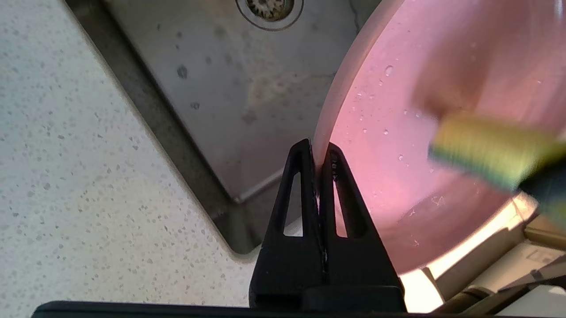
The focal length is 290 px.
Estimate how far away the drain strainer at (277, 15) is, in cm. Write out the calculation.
Actual size ≈ 10.0 cm
Edges: (242, 15), (299, 15)
Size in the image = 299 - 242 = 57 px
Depth = focal length × actual size / size in the image = 290 × 10.0 / 57 = 50.9 cm
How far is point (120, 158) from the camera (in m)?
0.237
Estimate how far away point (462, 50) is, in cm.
15.4
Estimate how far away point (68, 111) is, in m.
0.230
